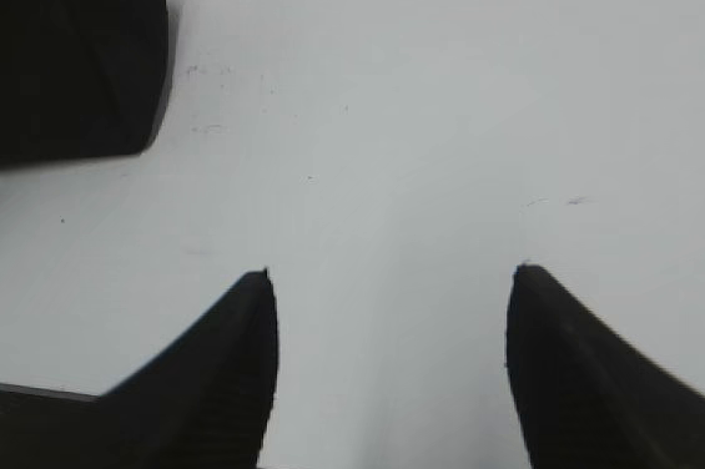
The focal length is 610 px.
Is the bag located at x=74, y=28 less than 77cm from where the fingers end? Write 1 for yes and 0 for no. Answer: 1
